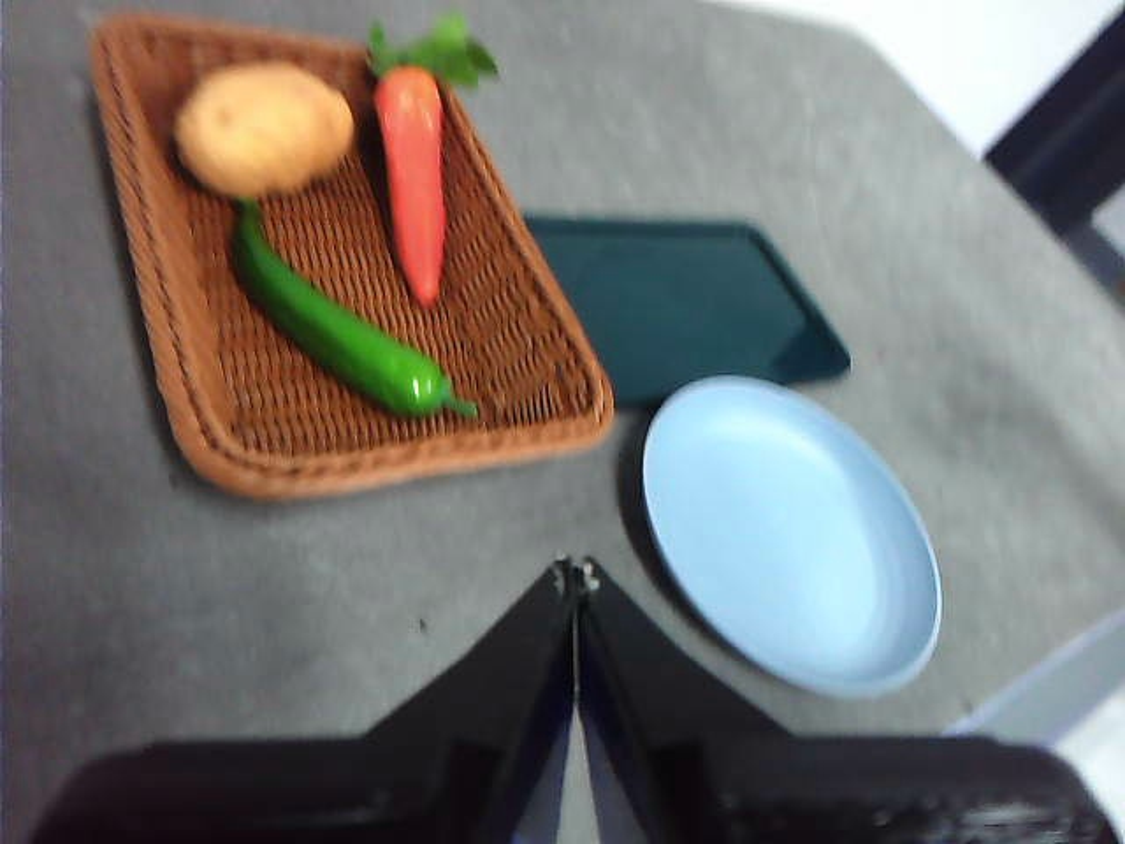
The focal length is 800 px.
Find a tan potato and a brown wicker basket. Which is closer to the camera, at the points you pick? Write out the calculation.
Tan potato: pixel (262, 127), depth ≈ 40.0 cm
Brown wicker basket: pixel (194, 414), depth ≈ 28.6 cm
Compare the depths: 28.6 < 40.0
Closer to the camera: brown wicker basket
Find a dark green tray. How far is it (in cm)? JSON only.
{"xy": [679, 301], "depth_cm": 55.3}
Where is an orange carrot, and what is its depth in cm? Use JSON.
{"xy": [413, 178], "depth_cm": 44.8}
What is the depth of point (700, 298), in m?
0.566
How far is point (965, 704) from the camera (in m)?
0.456
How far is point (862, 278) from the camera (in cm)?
68.5
